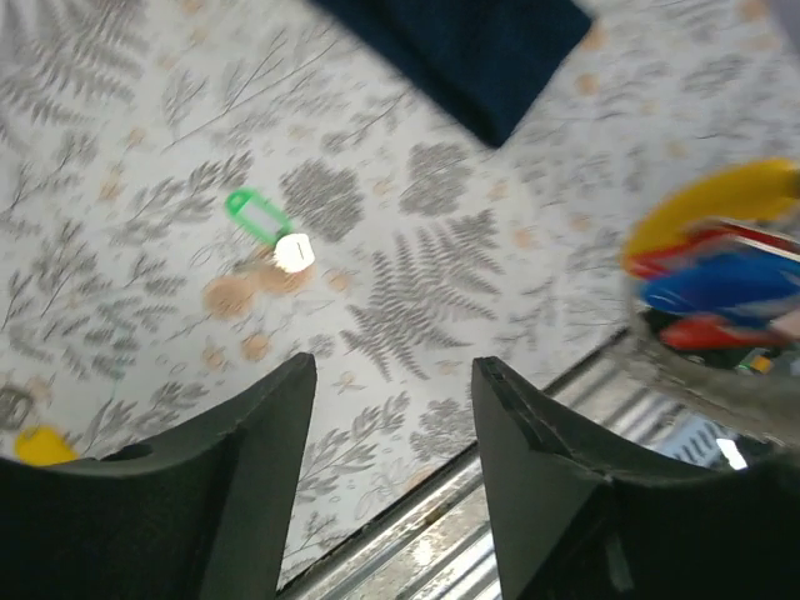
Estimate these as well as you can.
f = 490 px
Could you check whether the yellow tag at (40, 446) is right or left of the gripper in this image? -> left
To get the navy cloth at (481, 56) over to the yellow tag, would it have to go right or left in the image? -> left
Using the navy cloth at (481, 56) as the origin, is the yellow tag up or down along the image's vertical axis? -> down
